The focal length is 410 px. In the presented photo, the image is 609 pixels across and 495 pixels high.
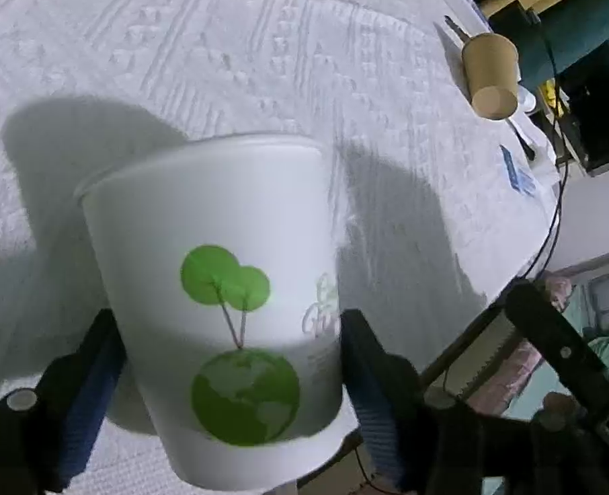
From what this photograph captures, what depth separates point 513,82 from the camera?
38.1 cm

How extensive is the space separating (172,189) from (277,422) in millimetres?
58

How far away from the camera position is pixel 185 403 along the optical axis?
8.8cm

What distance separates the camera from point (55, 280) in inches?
4.34

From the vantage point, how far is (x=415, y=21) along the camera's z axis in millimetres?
384

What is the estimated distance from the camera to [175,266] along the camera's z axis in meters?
0.08

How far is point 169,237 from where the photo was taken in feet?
0.27

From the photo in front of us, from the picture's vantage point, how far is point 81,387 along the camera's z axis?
7.6 centimetres

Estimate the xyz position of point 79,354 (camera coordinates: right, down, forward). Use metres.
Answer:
(-0.052, 0.027, 0.086)

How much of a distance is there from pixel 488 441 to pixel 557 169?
2.015ft

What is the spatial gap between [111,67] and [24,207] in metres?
0.07

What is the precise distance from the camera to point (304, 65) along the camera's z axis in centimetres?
22.5

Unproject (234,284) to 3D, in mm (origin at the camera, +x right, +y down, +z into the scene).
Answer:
(-14, 8, 84)

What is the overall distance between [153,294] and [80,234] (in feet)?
0.18

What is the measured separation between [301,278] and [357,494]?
0.90 meters

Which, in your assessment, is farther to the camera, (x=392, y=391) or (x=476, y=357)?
(x=476, y=357)

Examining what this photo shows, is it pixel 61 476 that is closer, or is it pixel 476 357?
pixel 61 476

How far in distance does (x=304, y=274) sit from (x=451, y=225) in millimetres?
227

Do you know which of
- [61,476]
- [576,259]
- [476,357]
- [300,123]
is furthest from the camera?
[576,259]

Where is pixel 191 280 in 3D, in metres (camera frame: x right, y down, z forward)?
(-0.023, 0.007, 0.083)

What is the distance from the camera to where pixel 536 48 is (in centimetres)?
66.3

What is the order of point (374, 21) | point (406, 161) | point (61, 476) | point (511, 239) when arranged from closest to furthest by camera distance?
point (61, 476), point (406, 161), point (374, 21), point (511, 239)

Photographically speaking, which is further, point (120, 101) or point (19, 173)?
point (120, 101)
